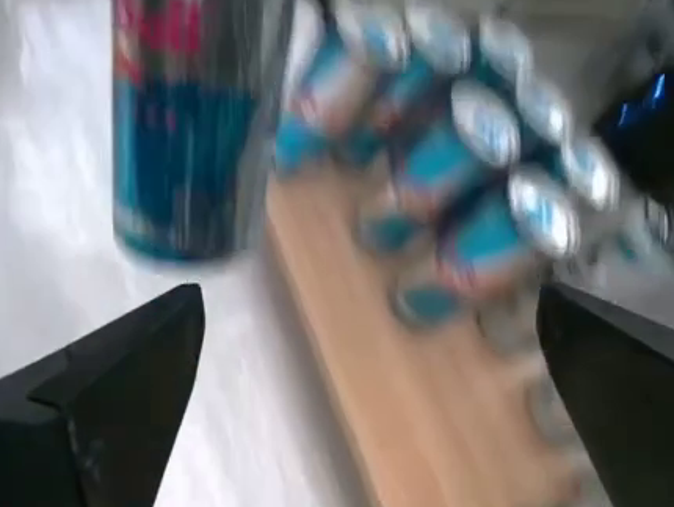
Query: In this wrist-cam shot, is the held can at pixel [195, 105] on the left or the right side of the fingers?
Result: left
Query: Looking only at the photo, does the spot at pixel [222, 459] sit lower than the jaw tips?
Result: yes
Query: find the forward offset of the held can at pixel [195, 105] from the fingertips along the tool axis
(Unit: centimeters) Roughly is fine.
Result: 6 centimetres
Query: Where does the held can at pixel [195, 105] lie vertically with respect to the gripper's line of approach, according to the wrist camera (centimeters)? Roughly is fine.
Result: up 4 centimetres
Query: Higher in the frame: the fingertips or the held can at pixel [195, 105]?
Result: the held can at pixel [195, 105]
